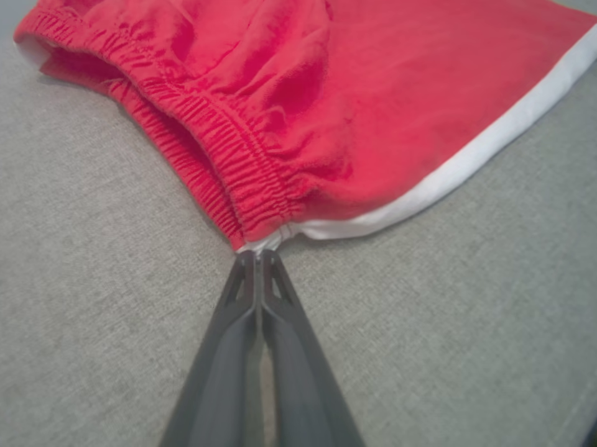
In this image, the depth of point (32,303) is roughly 8.7 cm.
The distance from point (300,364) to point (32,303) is 9.0 cm.
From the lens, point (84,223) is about 10.5 cm away.
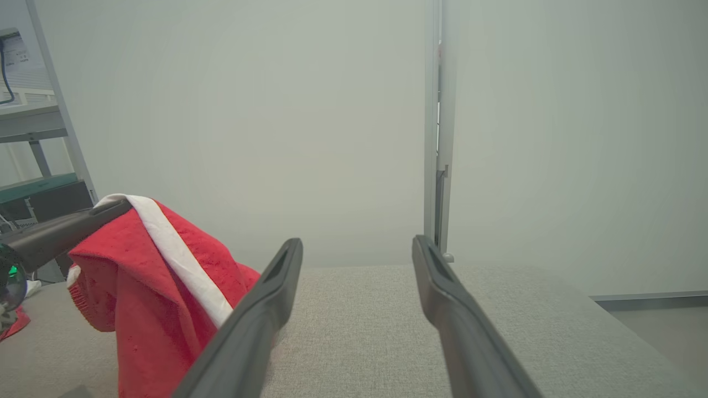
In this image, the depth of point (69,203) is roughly 127.9 cm.
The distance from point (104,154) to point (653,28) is 134.4 cm.
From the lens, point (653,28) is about 53.8 cm away.
